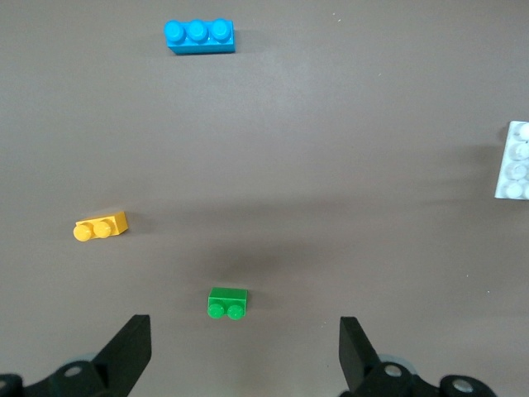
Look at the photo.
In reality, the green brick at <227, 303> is 6.4 cm wide.
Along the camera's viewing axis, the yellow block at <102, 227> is 48.5 cm out.
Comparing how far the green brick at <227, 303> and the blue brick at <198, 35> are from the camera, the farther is the green brick.
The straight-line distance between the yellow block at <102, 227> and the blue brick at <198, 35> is 31.4 cm.
